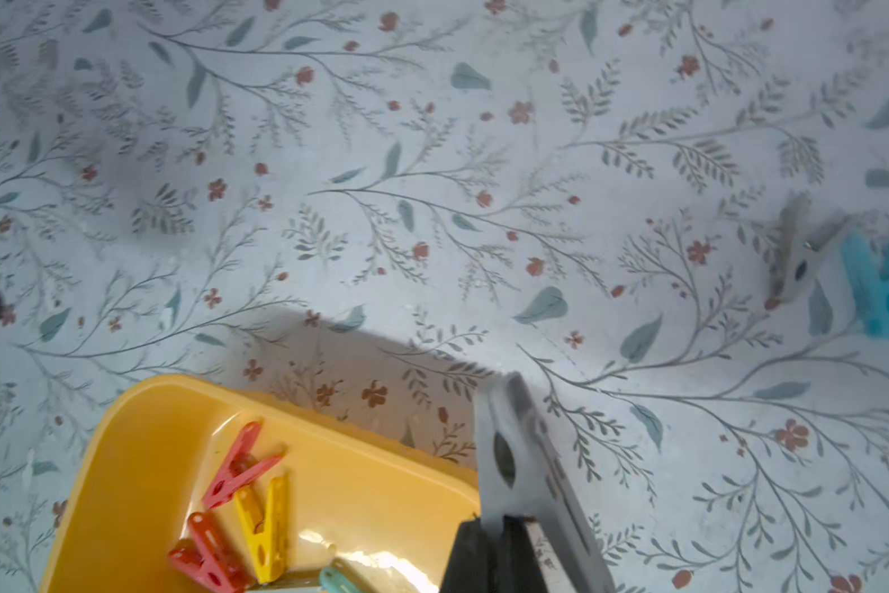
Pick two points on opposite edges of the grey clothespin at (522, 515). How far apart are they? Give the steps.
True size: about 2.2 cm
Edge pixels: (487, 531), (574, 493)
Size in the image = sqrt((574 - 487)^2 + (531 - 493)^2) = 95 px
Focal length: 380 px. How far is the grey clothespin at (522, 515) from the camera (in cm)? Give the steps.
Depth = focal length * true size / size in the image = 380 * 2.2 / 95 = 8.8 cm
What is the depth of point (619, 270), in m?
0.23
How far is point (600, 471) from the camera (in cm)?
22.0
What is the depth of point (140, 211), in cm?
30.3
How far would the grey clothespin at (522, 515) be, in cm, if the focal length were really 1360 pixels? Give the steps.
Depth = focal length * true size / size in the image = 1360 * 2.2 / 95 = 31.5 cm
